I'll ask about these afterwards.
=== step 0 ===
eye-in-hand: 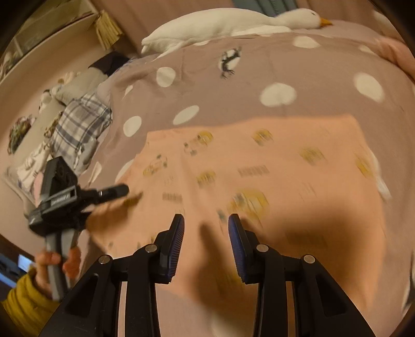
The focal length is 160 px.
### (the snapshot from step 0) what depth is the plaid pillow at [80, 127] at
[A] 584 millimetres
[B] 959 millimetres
A

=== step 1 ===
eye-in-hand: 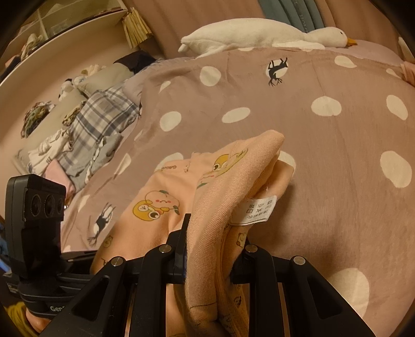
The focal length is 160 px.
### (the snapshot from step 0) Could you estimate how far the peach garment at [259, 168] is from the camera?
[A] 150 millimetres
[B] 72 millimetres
A

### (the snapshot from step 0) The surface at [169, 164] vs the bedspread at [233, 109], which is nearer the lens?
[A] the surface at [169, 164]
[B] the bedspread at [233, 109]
A

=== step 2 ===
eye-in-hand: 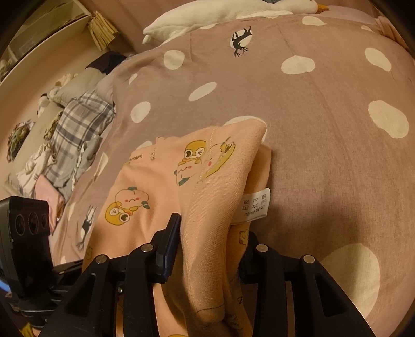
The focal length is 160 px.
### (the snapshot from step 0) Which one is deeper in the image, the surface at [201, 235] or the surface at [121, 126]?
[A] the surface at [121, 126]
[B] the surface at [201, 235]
A

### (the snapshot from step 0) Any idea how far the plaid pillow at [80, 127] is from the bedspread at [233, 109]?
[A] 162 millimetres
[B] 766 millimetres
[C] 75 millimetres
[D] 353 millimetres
B

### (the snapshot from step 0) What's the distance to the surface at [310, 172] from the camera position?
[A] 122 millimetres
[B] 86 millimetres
A

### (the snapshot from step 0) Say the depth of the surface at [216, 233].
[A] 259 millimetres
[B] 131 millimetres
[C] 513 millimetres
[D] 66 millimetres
B

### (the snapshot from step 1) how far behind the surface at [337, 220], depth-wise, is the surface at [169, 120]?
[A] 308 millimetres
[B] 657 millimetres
A

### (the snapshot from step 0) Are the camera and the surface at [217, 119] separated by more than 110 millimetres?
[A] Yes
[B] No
A

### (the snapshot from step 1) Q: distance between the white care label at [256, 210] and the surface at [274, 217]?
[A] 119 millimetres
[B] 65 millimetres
B

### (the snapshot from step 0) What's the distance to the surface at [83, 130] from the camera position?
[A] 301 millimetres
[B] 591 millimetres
B

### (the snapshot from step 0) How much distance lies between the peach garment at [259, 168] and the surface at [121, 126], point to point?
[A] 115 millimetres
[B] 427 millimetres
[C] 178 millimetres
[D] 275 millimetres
B

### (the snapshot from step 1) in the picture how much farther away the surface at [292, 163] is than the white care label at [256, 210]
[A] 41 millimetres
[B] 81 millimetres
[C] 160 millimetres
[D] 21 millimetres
B

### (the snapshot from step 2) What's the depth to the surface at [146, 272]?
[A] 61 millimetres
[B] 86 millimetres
A

